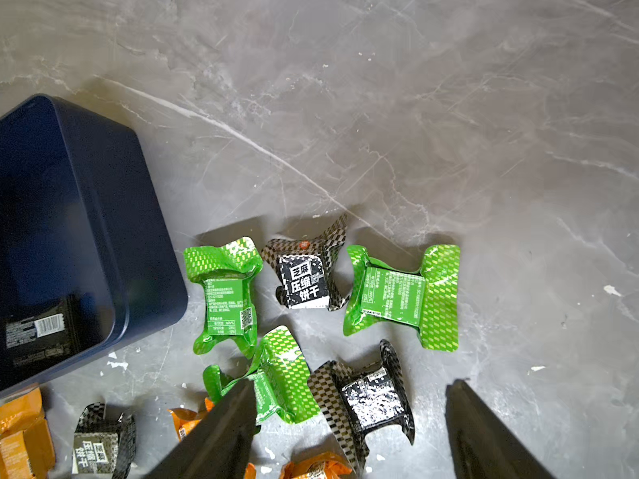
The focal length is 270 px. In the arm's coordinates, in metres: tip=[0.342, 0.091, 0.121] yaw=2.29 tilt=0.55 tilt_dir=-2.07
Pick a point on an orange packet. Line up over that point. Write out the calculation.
Orange packet: pixel (320, 463)
Going straight down, the gripper lands at: (375, 320)
Error right in the picture ≈ -0.043 m
Error up in the picture ≈ -0.103 m
Picture right, in the arm's axes = (cos(yaw), sin(yaw)) = (cos(2.29), sin(2.29)) = (-0.659, 0.752)
Picture up, in the arm's axes = (-sin(yaw), cos(yaw)) = (-0.752, -0.659)
Move = error right × picture right + error up × picture up = -0.043 × (-0.659, 0.752) + (-0.103) × (-0.752, -0.659) = (0.106, 0.036) m
New position = tip + move = (0.342, 0.091) + (0.106, 0.036) = (0.448, 0.127) m
Distance to move = √(0.106² + 0.036²) = 0.112 m
Lined up before moving (within 0.02 m)? 0.112 ≥ 0.02, so no
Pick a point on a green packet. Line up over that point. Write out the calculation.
Green packet: pixel (411, 299)
Going straight down, the gripper lands at: (375, 320)
Error right in the picture ≈ 0.025 m
Error up in the picture ≈ 0.017 m
Picture right, in the arm's axes = (cos(yaw), sin(yaw)) = (cos(2.29), sin(2.29)) = (-0.659, 0.752)
Picture up, in the arm's axes = (-sin(yaw), cos(yaw)) = (-0.752, -0.659)
Move = error right × picture right + error up × picture up = 0.025 × (-0.659, 0.752) + 0.017 × (-0.752, -0.659) = (-0.029, 0.008) m
New position = tip + move = (0.342, 0.091) + (-0.029, 0.008) = (0.313, 0.099) m
Distance to move = √((-0.029)² + 0.008²) = 0.030 m
Lined up before moving (within 0.02 m)? 0.030 ≥ 0.02, so no
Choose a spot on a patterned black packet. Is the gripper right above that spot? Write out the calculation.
Patterned black packet: pixel (360, 397)
Going straight down, the gripper lands at: (375, 320)
Error right in the picture ≈ -0.011 m
Error up in the picture ≈ -0.050 m
Picture right, in the arm's axes = (cos(yaw), sin(yaw)) = (cos(2.29), sin(2.29)) = (-0.659, 0.752)
Picture up, in the arm's axes = (-sin(yaw), cos(yaw)) = (-0.752, -0.659)
Move = error right × picture right + error up × picture up = -0.011 × (-0.659, 0.752) + (-0.050) × (-0.752, -0.659) = (0.045, 0.025) m
New position = tip + move = (0.342, 0.091) + (0.045, 0.025) = (0.387, 0.116) m
Distance to move = √(0.045² + 0.025²) = 0.051 m
Lined up (within 0.02 m)? 0.051 ≥ 0.02, so no
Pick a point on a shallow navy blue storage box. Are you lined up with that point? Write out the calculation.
Shallow navy blue storage box: pixel (60, 228)
Going straight down, the gripper lands at: (375, 320)
Error right in the picture ≈ -0.314 m
Error up in the picture ≈ 0.066 m
Picture right, in the arm's axes = (cos(yaw), sin(yaw)) = (cos(2.29), sin(2.29)) = (-0.659, 0.752)
Picture up, in the arm's axes = (-sin(yaw), cos(yaw)) = (-0.752, -0.659)
Move = error right × picture right + error up × picture up = -0.314 × (-0.659, 0.752) + 0.066 × (-0.752, -0.659) = (0.157, -0.280) m
New position = tip + move = (0.342, 0.091) + (0.157, -0.280) = (0.499, -0.189) m
Distance to move = √(0.157² + (-0.280)²) = 0.321 m
Lined up (within 0.02 m)? 0.321 ≥ 0.02, so no
